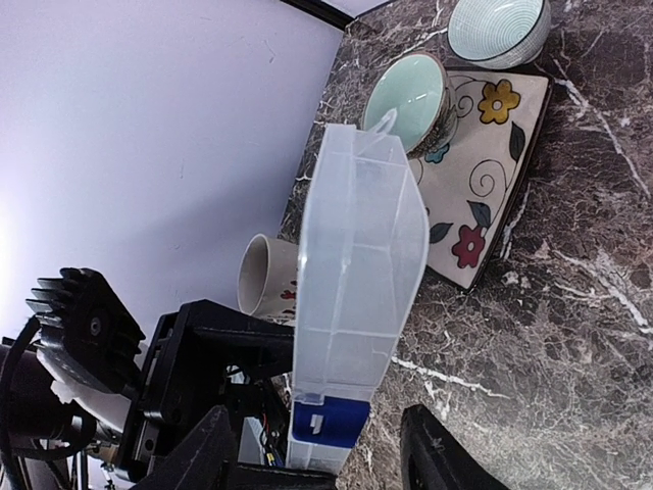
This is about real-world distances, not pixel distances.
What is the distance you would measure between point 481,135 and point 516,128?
0.043 m

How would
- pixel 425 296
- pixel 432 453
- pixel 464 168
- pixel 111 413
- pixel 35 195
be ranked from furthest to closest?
pixel 35 195 > pixel 425 296 > pixel 464 168 > pixel 111 413 > pixel 432 453

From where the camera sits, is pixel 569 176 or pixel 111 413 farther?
pixel 569 176

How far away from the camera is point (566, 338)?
205 millimetres

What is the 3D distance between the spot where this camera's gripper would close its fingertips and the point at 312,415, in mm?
11

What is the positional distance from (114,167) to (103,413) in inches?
22.25

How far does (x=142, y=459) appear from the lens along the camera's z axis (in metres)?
0.135

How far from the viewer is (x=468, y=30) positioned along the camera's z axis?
28.3 centimetres

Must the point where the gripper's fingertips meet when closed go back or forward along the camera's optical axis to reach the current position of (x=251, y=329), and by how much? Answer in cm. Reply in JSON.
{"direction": "forward", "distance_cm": 7.9}

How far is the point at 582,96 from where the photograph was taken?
0.215 m

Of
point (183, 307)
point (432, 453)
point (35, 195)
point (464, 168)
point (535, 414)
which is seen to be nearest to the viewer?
point (432, 453)

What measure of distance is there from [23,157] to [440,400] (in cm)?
76.0

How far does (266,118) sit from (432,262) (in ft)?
1.619

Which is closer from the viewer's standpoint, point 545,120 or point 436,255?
point 545,120

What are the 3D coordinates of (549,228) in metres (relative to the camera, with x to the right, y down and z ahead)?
(0.185, -0.014, 0.236)

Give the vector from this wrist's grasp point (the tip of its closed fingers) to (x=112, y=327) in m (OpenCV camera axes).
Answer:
(-0.084, -0.019, 0.030)

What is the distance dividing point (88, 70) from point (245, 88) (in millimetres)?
316

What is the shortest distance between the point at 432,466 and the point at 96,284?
12.5cm

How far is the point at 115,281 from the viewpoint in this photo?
0.626m

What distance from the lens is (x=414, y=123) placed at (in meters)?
0.344

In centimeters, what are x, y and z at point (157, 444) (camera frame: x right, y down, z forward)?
(-8.1, 10.0, 14.5)

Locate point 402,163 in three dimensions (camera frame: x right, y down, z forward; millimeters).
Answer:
(21, -20, 82)

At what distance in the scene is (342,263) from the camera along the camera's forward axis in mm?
61

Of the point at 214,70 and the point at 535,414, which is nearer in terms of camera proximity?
the point at 535,414

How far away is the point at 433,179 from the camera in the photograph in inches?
13.79

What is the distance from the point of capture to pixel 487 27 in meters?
0.281

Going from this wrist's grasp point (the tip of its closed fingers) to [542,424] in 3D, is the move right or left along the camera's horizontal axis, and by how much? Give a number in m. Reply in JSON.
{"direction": "right", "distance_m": 0.169}
